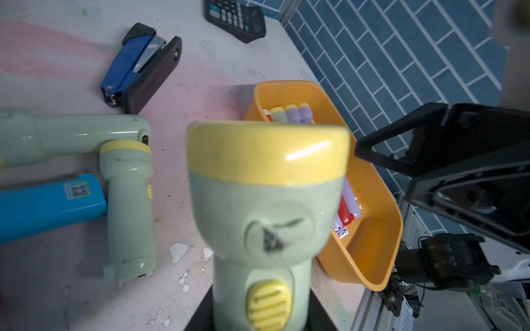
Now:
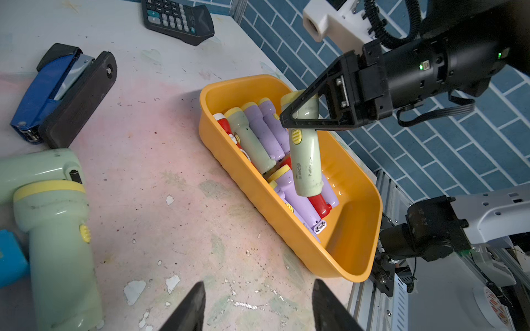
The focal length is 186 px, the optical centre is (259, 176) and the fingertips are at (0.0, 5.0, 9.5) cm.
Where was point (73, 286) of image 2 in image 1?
[139, 233]
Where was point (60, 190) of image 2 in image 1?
[138, 150]
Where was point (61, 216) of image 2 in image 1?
[135, 172]
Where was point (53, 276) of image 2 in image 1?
[126, 221]
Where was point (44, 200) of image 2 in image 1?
[126, 156]
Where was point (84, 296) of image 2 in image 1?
[146, 244]
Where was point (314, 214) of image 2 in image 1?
[338, 220]
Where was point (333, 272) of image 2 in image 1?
[352, 276]
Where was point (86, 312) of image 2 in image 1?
[147, 257]
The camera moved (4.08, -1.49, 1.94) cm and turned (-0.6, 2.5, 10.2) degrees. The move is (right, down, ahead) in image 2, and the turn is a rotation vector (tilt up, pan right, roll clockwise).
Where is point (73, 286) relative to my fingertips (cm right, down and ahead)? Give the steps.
In image 1: (139, 233)
Lens distortion: small
With the camera's turn undone = (139, 233) rotated by (0.6, -2.5, -10.2) degrees = (140, 254)
Parallax in x = 140 - 73 = 67 px
Pixels from centre = 140 - 259 = -119 px
Depth = (focal length * move right - pixels from centre * move ahead) / parallax = (186 * 4.08 - (-119) * 1.94) / 67 = (758.88 - (-230.86)) / 67 = 989.74 / 67 = 14.8 cm
Right of the camera ≈ -14.8 cm
Down from the camera ≈ 8.2 cm
From the fingertips = (right, down, depth) - fingertips = (-14.8, 8.2, 14.8) - (0.0, 5.0, 9.5) = (-14.8, 3.2, 5.3) cm
Between the fingers? no
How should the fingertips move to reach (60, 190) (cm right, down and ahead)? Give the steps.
In image 1: (138, 150)
Lens distortion: small
With the camera's turn undone = (138, 150) rotated by (0.6, -2.5, -10.2) degrees = (123, 170)
Parallax in x = 123 - 60 = 63 px
Pixels from centre = 123 - 259 = -136 px
Depth = (focal length * move right - pixels from centre * move ahead) / parallax = (186 * 4.08 - (-136) * 1.94) / 63 = (758.88 - (-263.84)) / 63 = 1022.72 / 63 = 16.2 cm
Right of the camera = (x - centre x) * depth / focal length = (60 - 259) * 16.2 / 186 = -17.3 cm
Down from the camera = (y - centre y) * depth / focal length = (190 - 176) * 16.2 / 186 = 1.2 cm
From the fingertips = (right, down, depth) - fingertips = (-17.3, 1.2, 16.2) - (0.0, 5.0, 9.5) = (-17.3, -3.8, 6.7) cm
Between the fingers? no
